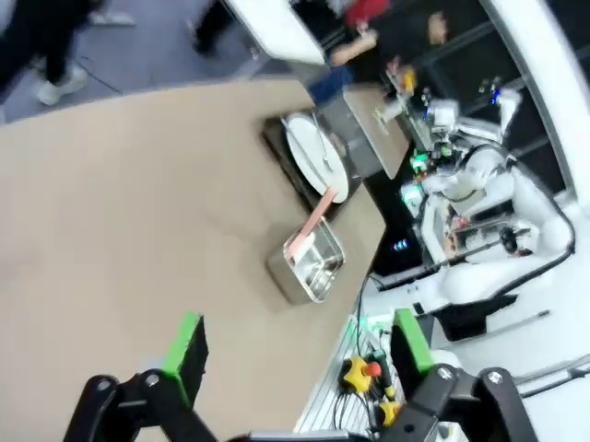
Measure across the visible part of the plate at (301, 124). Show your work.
Physical size ≈ 26.6 cm
Edges: (290, 115), (343, 200)
Size in pixels = √((343 - 290)² + (200 - 115)²) = 100 px
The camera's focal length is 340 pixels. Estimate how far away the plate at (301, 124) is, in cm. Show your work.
Depth = focal length · physical size / size in pixels = 340 · 26.6 / 100 = 90.4 cm
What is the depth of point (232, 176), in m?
0.607
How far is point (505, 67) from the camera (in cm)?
345.6
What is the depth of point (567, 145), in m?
3.286
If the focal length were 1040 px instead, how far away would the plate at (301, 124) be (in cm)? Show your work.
Depth = focal length · physical size / size in pixels = 1040 · 26.6 / 100 = 276.6 cm
